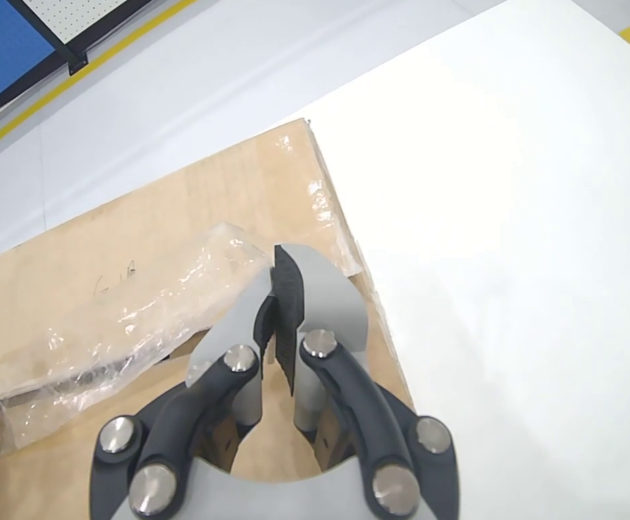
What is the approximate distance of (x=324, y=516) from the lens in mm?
56

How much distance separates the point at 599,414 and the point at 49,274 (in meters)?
0.406

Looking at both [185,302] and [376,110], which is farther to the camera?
[376,110]

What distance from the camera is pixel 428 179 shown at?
1.136ft

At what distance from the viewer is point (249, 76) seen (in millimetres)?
1375

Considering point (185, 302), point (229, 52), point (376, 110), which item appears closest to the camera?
point (185, 302)

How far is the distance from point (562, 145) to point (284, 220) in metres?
0.323

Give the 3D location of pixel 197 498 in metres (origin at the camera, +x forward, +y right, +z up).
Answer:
(0.056, -0.021, -0.043)

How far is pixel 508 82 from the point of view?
365 mm

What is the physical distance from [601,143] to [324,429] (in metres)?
0.396

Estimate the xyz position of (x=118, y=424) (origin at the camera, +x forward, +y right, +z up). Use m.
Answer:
(0.066, -0.042, -0.036)

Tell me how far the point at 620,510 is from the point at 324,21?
1.676m

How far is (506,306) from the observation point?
29.1 centimetres

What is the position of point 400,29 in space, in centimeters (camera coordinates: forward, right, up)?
(126.9, 33.5, 89.4)

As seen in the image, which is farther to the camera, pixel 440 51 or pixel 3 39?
pixel 3 39

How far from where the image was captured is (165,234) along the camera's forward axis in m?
0.183

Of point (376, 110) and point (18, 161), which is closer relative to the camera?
point (376, 110)

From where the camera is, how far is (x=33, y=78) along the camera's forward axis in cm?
173.2

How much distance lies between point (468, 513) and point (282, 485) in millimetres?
266

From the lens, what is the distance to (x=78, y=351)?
0.553 feet

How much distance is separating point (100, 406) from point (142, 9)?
2.375 meters

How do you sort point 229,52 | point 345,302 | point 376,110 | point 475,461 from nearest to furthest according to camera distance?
point 345,302 < point 475,461 < point 376,110 < point 229,52

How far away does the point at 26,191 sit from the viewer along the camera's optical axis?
1480mm
